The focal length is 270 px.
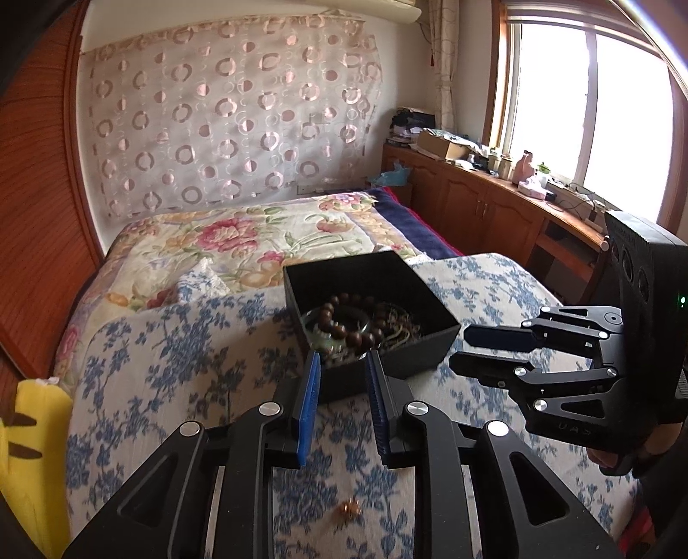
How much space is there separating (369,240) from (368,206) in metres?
0.377

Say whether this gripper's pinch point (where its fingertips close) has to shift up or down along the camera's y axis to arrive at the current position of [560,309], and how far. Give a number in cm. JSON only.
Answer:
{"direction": "up", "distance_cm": 2.1}

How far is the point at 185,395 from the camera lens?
0.197 meters

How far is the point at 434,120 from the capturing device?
68.95 inches

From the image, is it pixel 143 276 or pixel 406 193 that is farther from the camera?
pixel 406 193

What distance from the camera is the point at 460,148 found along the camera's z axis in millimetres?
1468

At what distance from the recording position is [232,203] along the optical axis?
1854mm

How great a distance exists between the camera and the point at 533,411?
0.315 feet

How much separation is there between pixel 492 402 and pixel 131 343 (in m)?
0.391

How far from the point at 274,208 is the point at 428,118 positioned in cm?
153.1

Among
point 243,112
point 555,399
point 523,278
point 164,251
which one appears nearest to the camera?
point 555,399

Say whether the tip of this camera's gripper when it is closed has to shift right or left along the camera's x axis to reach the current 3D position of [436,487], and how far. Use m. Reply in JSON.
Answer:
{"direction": "right", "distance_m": 0.021}

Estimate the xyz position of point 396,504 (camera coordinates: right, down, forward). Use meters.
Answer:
(0.038, 0.153, 0.143)

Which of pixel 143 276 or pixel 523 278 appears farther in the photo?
pixel 143 276

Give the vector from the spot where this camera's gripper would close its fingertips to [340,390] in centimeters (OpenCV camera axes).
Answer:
(-0.2, 4.2, 7.0)

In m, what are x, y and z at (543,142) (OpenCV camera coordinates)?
(1.355, -1.017, 1.182)

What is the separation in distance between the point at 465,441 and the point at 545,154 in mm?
2002

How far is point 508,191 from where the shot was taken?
1134mm

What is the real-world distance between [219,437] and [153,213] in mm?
2186

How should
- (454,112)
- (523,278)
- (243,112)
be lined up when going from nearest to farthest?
1. (523,278)
2. (243,112)
3. (454,112)

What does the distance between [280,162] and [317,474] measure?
2.064m

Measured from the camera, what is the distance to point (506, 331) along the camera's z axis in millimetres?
157

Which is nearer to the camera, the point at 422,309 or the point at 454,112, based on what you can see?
the point at 422,309

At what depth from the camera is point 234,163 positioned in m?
1.674

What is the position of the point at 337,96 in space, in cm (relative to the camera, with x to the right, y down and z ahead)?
(-4.4, -149.7, 161.4)

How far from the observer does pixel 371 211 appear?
1282 millimetres

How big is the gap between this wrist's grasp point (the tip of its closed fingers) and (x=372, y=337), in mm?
99
